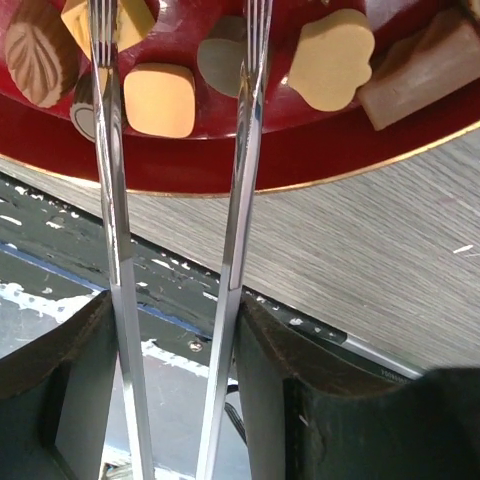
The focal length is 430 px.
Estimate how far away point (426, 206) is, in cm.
18.9
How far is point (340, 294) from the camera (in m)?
0.250
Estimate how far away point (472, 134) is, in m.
0.159
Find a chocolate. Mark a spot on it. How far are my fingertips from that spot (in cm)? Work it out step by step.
Where the fingertips would meet: pixel (174, 298), depth ~ 14.9 cm
Chocolate: pixel (436, 60), depth ~ 12.0 cm
Forward = object depth - fingertip depth = 12.0 - 14.9 = -2.9 cm
Right of the fingertips ~ 7.4 cm
Down from the fingertips ~ -7.0 cm
Distance = sqrt(forward**2 + right**2 + down**2) = sqrt((-2.9)**2 + 7.4**2 + (-7.0)**2) = 10.6 cm
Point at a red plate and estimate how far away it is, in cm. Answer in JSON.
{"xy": [321, 145], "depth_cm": 15.8}
